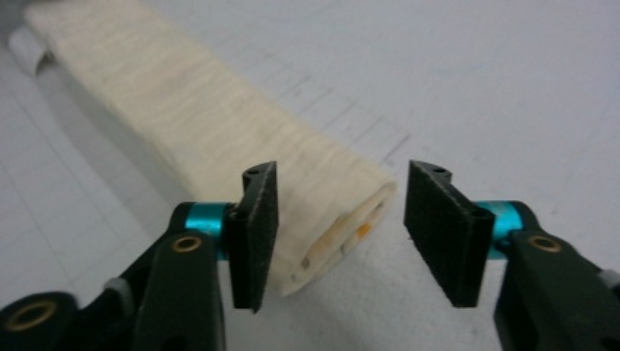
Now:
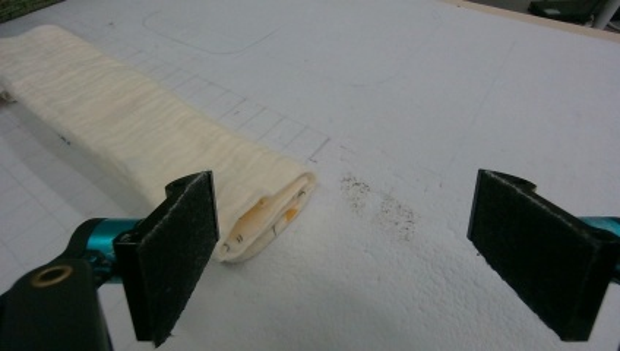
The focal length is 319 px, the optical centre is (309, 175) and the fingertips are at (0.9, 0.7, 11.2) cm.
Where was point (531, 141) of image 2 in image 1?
out of view
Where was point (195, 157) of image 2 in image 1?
[253, 150]
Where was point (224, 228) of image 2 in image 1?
[293, 256]
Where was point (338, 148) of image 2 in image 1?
[420, 149]
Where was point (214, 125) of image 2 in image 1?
[275, 109]
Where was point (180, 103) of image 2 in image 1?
[236, 78]
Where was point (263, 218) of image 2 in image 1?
[334, 238]
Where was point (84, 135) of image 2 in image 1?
[128, 111]
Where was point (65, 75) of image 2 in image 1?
[112, 37]
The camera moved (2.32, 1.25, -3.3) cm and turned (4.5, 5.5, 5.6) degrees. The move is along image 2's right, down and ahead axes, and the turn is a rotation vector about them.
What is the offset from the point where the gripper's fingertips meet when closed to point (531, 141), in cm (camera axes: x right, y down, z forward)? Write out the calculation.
In image 1: out of view, so can't triangulate
Depth ≈ 21.1 cm
Right of the camera = (x - centre x) × depth / focal length = (531 - 309) × 21.1 / 319 = 14.7 cm
Down from the camera = (y - centre y) × depth / focal length = (141 - 175) × 21.1 / 319 = -2.2 cm
From the fingertips = (right, down, depth) - fingertips = (14.7, -2.2, 21.1) - (0.9, 0.7, 11.2) = (13.8, -2.9, 9.9) cm
Between the fingers? no
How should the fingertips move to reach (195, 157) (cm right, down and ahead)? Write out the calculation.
In image 1: (253, 150)
Lens distortion: small
Corrected for the turn = (253, 150) rotated by (-4.5, -5.5, -5.6) degrees = (220, 182)
Parallax in x = 220 - 195 = 25 px
Pixels from centre = 220 - 309 = -89 px
Depth = (focal length × move right - pixels from centre × move ahead) / parallax = (319 × 2.32 - (-89) × (-3.3)) / 25 = (740.08 - 293.7) / 25 = 446.38 / 25 = 17.9 cm
Right of the camera = (x - centre x) × depth / focal length = (195 - 309) × 17.9 / 319 = -6.4 cm
Down from the camera = (y - centre y) × depth / focal length = (157 - 175) × 17.9 / 319 = -1.0 cm
From the fingertips = (right, down, depth) - fingertips = (-6.4, -1.0, 17.9) - (0.9, 0.7, 11.2) = (-7.3, -1.7, 6.7) cm
Between the fingers? no
